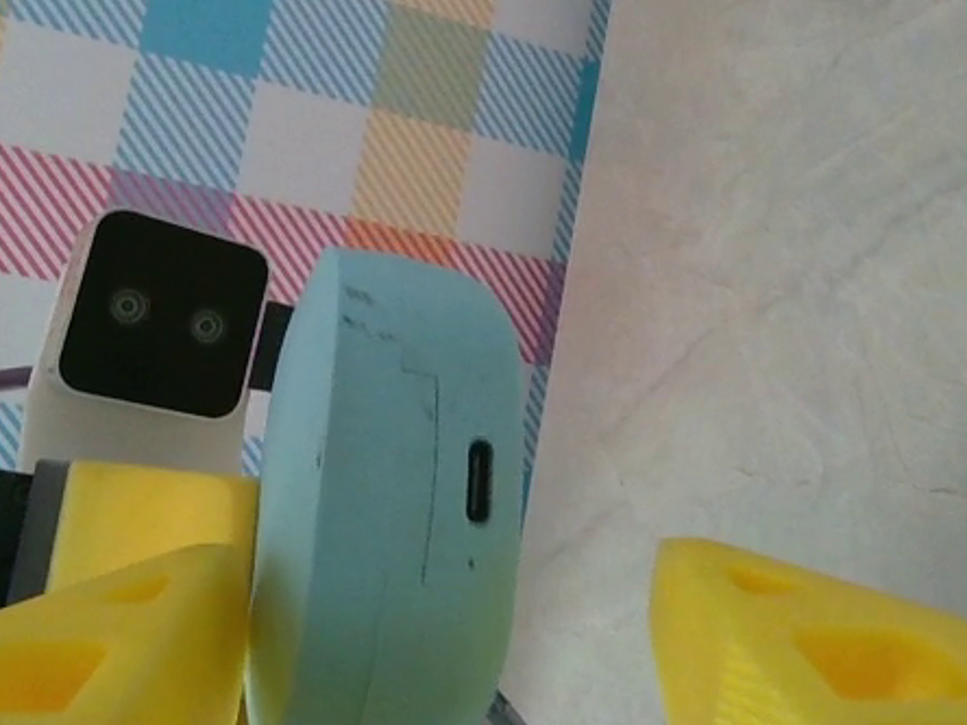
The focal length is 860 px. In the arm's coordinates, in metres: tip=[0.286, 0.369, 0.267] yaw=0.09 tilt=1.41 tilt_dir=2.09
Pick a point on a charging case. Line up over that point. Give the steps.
Charging case: at (386, 554)
Where the gripper would land: (445, 584)
Gap right in the picture ~ 0.008 m (measured in the arm's xy plane; from this camera angle, the point appears left of the landing spot)
Gap up in the picture ~ -0.001 m
Picture right, in the arm's axes = (cos(yaw), sin(yaw)) = (cos(0.09), sin(0.09)) = (0.996, 0.090)
Picture up, in the arm's axes = (-sin(yaw), cos(yaw)) = (-0.090, 0.996)
Move = gap right * picture right + gap up * picture up = 0.008 * (0.996, 0.090) + (-0.001) * (-0.090, 0.996) = (0.008, 0.000) m
Goal = tip + move = (0.286, 0.369) + (0.008, 0.000) = (0.294, 0.369) m
Length of the move = sqrt(0.008**2 + 0.000**2) = 0.008 m
Already lined up (within 0.02 m)? 0.008 < 0.02, so yes
